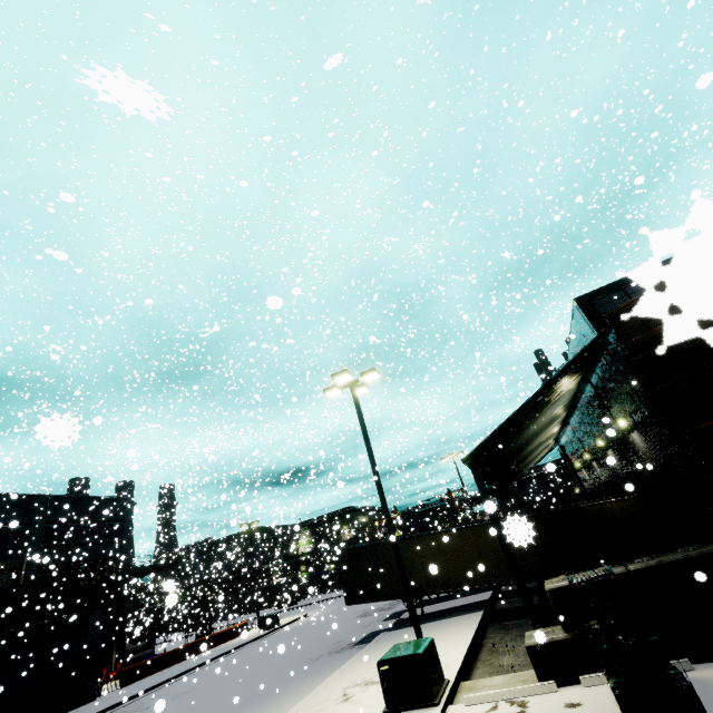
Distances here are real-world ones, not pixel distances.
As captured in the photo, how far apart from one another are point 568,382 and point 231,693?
1987 cm

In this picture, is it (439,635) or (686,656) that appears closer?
(686,656)

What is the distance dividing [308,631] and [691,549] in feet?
91.3

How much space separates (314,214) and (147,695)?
28.8m

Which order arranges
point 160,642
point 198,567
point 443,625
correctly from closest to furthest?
point 443,625 → point 160,642 → point 198,567

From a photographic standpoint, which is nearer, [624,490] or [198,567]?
[624,490]

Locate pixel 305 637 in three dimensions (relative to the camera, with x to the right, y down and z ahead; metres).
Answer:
(-3.54, 19.63, 24.88)

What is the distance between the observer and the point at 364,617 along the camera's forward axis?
2611 centimetres

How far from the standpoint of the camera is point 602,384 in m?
15.0

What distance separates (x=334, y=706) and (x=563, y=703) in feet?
21.2

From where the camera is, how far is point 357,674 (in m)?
12.8

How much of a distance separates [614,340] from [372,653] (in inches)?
608

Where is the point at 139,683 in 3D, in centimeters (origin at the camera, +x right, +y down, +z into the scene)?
(-1453, 2193, 2391)

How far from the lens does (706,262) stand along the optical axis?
0.41m

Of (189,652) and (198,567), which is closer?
(189,652)

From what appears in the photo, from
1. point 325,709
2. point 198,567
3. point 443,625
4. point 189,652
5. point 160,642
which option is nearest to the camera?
point 325,709

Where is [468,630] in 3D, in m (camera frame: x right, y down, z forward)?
(4.49, 10.97, 14.30)

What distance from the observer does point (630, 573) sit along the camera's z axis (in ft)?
28.0

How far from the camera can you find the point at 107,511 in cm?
1123

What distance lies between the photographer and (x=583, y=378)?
47.1 feet

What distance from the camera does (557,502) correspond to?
54375 millimetres

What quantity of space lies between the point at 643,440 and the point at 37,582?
38783mm

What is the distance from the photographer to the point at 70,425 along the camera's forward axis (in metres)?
1.70
